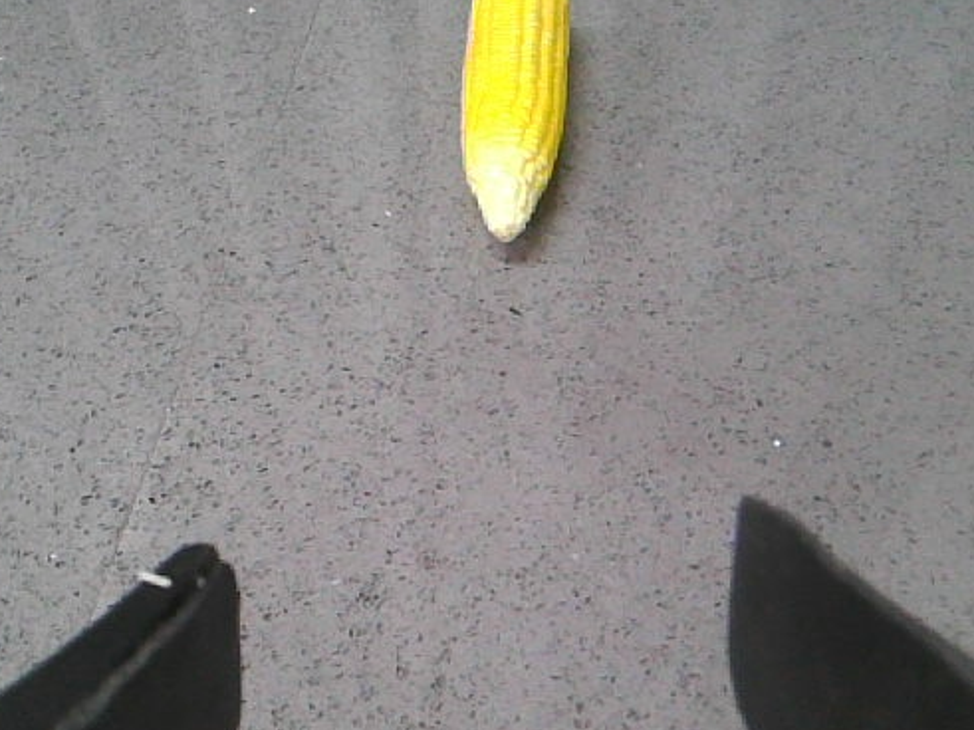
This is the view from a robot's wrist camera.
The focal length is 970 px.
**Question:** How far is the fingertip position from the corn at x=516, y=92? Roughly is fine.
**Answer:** That's about 0.34 m.

